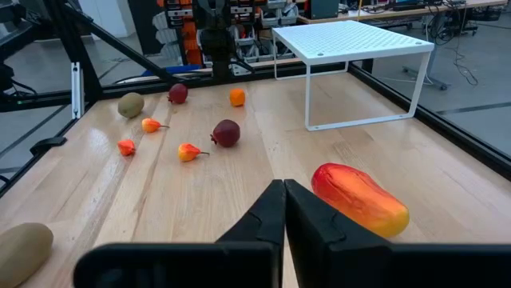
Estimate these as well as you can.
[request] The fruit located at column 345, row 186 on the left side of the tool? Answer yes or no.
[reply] No
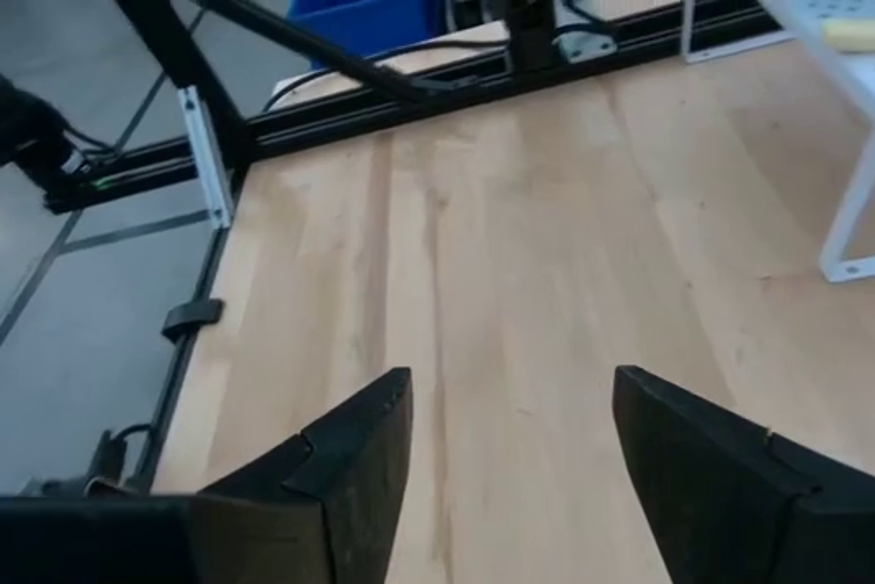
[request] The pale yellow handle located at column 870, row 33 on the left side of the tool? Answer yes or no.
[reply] No
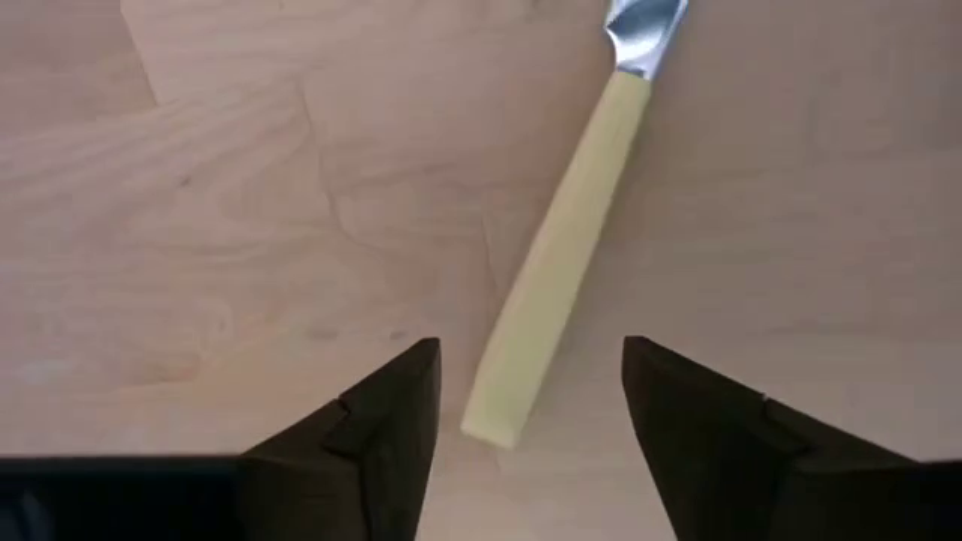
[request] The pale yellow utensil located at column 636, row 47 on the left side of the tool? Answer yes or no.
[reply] No
